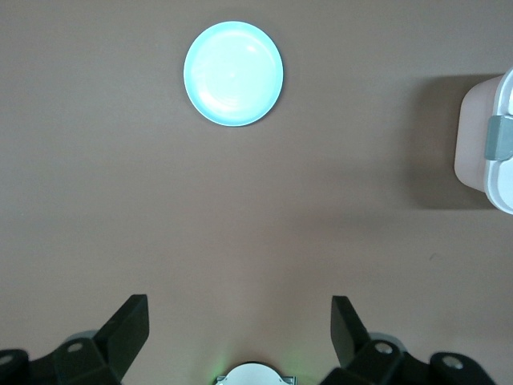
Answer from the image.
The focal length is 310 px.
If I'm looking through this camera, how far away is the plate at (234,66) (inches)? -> 22.9 in.
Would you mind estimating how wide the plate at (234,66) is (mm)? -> 185 mm.
